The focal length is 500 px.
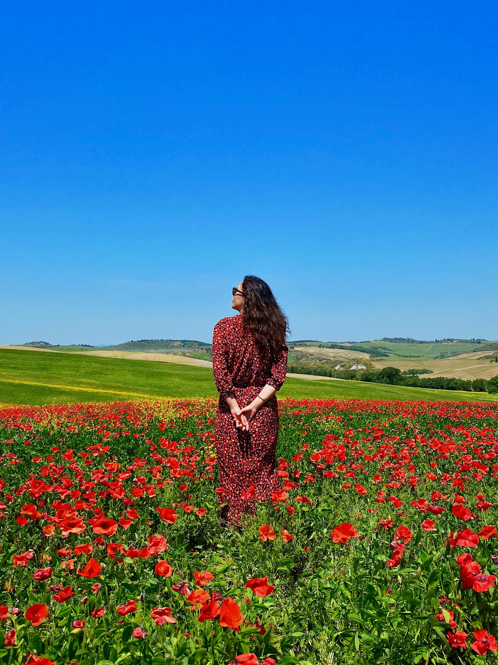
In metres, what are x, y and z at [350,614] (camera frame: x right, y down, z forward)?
(0.51, 1.43, 2.51)

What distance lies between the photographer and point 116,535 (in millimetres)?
3999

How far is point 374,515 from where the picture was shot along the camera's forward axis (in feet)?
14.7

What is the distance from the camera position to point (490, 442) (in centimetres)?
762

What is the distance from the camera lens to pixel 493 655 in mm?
2562

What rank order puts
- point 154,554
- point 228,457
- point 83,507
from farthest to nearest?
point 228,457
point 83,507
point 154,554

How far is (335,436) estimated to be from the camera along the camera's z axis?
339 inches

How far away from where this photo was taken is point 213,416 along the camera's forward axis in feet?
41.0

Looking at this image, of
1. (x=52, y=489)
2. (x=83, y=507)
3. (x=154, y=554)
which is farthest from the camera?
(x=52, y=489)

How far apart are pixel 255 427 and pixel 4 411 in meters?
13.9

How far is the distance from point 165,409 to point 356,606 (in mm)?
14045

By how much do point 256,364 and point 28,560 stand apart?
305cm

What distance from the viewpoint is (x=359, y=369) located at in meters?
75.4

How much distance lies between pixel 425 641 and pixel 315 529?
7.84ft

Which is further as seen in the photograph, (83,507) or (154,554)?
(83,507)

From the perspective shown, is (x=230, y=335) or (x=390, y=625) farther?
(x=230, y=335)

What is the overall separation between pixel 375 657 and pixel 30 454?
595cm

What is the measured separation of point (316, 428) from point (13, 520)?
6987mm

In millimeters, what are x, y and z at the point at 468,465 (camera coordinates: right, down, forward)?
(2406, 1461, 5470)

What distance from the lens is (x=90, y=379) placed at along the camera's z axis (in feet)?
139

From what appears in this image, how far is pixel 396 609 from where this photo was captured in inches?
105

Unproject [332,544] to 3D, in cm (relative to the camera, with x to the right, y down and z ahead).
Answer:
(73, 185, 433)

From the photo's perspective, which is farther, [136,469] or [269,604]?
[136,469]
